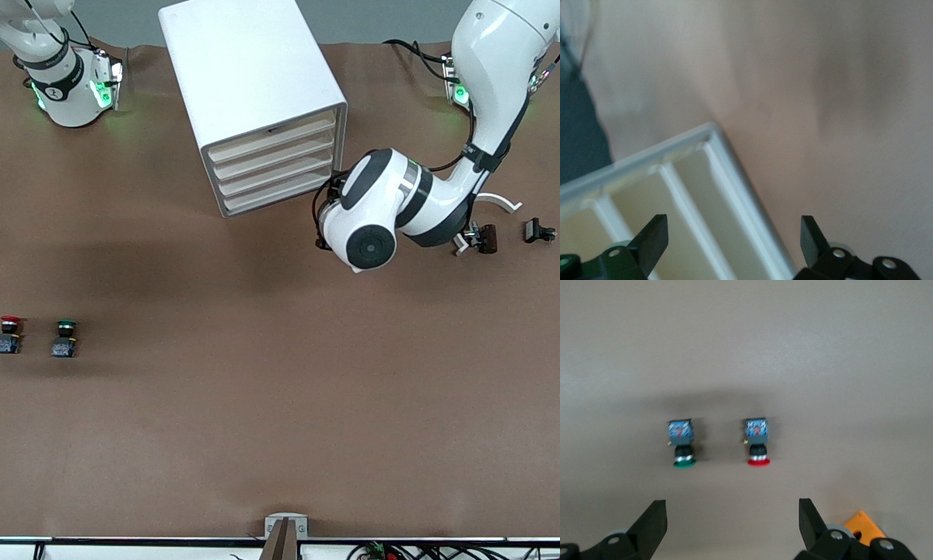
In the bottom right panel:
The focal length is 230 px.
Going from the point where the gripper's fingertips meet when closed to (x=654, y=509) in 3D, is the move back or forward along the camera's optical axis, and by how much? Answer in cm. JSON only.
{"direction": "back", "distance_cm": 3.0}

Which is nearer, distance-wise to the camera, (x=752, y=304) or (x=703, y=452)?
(x=752, y=304)

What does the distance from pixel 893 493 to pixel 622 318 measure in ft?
1.817

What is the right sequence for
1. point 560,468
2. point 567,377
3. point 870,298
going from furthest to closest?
point 560,468 → point 567,377 → point 870,298

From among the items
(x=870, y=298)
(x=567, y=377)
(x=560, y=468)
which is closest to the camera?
(x=870, y=298)

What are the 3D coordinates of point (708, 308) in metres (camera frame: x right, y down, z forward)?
(-0.061, -0.175, 0.351)

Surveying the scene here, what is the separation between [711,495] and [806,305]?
360 mm

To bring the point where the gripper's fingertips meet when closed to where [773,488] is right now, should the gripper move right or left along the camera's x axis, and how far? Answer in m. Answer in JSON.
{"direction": "right", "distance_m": 0.056}

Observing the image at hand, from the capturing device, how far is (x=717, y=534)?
42.9 cm

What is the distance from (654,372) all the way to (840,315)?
31.2 cm

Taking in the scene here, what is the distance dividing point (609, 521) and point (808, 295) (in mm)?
531

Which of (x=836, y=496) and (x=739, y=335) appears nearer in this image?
(x=739, y=335)

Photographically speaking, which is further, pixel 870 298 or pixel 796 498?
pixel 796 498

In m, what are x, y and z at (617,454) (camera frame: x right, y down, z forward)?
(-0.234, 0.059, 0.401)

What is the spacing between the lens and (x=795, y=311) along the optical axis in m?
0.350

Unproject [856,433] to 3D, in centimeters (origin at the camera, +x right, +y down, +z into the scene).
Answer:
(18.7, 2.2, 38.6)

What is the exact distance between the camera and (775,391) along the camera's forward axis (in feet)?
1.231

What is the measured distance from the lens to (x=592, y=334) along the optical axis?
361mm

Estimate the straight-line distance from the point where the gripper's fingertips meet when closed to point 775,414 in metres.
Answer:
0.237

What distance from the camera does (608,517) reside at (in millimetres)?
425

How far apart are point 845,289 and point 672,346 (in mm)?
284

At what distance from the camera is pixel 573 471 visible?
16.07 inches

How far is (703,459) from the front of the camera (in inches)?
15.78

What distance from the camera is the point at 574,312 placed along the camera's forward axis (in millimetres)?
355

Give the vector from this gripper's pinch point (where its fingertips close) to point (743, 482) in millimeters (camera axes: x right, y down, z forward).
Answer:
(3, 52, 244)

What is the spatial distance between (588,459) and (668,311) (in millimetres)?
297

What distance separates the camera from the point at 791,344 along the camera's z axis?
14.16 inches
